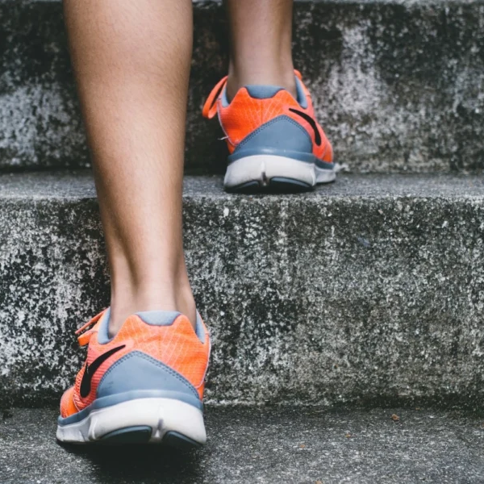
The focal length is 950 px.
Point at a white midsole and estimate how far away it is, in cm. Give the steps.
Location: (139, 416)
Endpoints: (58, 426), (202, 416)
Apparent span = sqrt((202 - 58)^2 + (426 - 416)^2) = 144 px
Real span: about 10.7 cm
Depth = focal length * real span / apparent span = 950 * 10.7 / 144 = 70.6 cm
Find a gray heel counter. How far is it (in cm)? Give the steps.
Location: (145, 380)
Endpoints: (104, 374), (197, 390)
Apparent span = sqrt((197 - 104)^2 + (390 - 374)^2) = 94 px
Real span: about 7.2 cm
Depth = focal length * real span / apparent span = 950 * 7.2 / 94 = 72.8 cm
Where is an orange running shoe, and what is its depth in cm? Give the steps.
Location: (138, 381)
Endpoints: (57, 436), (207, 336)
Apparent span = sqrt((207 - 57)^2 + (436 - 336)^2) = 180 px
Real span: about 13.8 cm
Depth = focal length * real span / apparent span = 950 * 13.8 / 180 = 72.8 cm
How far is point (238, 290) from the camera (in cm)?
89.6
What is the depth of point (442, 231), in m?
0.893
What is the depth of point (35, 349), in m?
0.897
